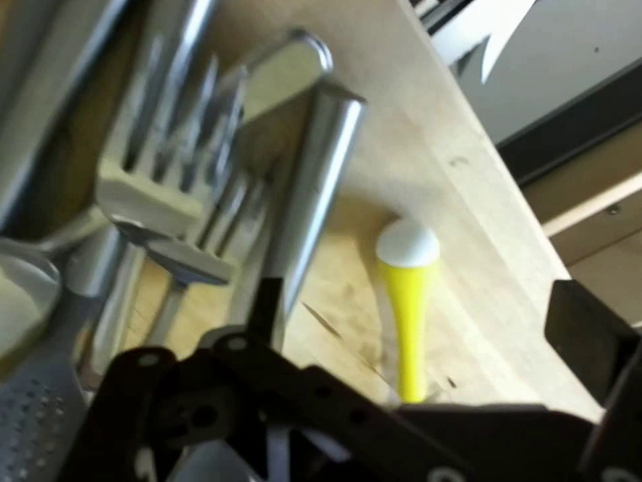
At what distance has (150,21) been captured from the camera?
16.4 cm

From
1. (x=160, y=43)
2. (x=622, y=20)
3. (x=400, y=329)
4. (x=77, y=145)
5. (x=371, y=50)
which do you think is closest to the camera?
(x=160, y=43)

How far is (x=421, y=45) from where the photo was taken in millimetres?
187

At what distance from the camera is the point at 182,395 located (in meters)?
0.109

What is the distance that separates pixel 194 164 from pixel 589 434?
0.495 ft

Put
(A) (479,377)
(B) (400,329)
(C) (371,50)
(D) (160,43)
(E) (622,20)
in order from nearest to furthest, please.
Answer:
(D) (160,43) < (C) (371,50) < (B) (400,329) < (A) (479,377) < (E) (622,20)

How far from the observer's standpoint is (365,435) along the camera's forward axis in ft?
0.260

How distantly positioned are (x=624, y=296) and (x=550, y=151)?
24.93 inches

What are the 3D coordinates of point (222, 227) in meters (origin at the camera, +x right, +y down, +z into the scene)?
(-0.044, -0.006, 0.216)

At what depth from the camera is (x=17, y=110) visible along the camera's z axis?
0.192 metres

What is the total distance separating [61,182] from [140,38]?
0.087m

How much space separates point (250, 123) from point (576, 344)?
0.477 feet

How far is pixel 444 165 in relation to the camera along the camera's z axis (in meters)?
0.215

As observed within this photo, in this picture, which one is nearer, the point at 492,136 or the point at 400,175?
the point at 400,175

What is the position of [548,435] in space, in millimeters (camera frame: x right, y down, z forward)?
(41, 35, 88)

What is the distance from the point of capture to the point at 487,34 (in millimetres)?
335

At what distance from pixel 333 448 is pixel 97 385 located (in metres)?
0.249

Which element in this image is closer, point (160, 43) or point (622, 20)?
point (160, 43)

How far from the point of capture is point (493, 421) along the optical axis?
9.2cm

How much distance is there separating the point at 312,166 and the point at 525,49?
0.250 meters

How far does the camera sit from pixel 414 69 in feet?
0.629

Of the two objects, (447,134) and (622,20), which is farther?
(622,20)

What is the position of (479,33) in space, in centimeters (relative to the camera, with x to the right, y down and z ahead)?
(10.7, -14.0, 33.2)
